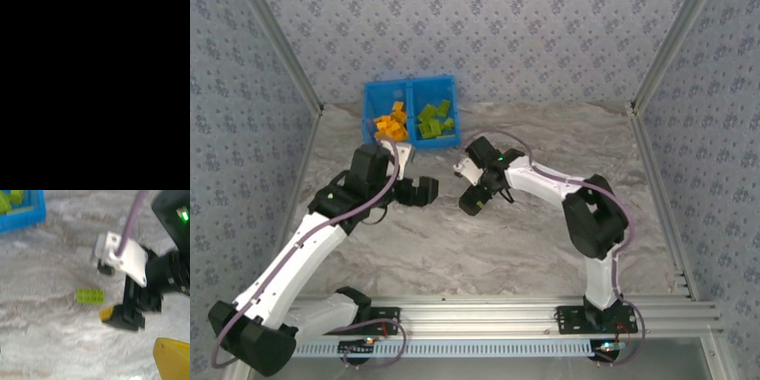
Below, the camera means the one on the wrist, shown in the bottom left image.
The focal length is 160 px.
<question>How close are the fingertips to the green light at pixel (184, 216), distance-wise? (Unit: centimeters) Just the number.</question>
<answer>14.1</answer>
